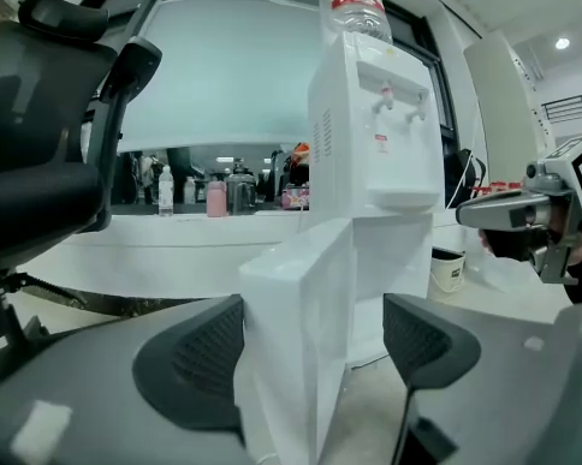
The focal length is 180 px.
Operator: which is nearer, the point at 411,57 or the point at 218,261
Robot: The point at 411,57
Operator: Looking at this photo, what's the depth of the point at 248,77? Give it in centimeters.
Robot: About 81.3 cm
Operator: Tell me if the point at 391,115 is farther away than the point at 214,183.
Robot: No
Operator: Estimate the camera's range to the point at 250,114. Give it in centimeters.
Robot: About 86.4 cm
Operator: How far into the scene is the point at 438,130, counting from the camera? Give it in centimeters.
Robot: About 34.3 cm
